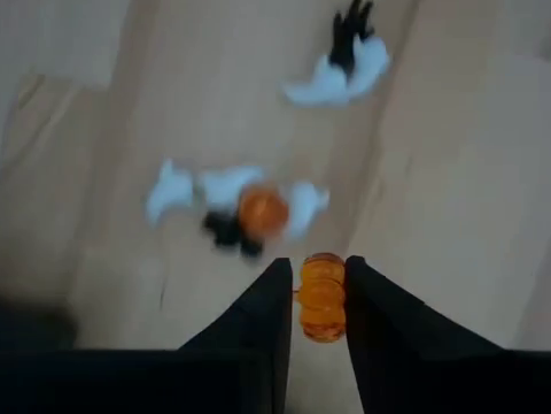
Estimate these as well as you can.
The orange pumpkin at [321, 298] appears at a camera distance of 3.7 in.
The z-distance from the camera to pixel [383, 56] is 7.3 in.
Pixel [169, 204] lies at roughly 7.5 in from the camera.
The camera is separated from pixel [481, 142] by 7.9 in.
